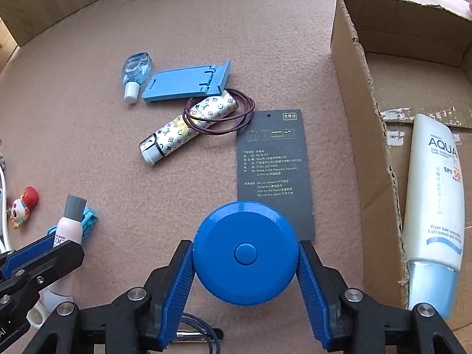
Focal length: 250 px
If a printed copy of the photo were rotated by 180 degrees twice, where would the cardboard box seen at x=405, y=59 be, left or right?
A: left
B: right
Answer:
B
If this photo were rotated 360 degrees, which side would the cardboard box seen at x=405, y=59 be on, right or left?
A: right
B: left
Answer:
A
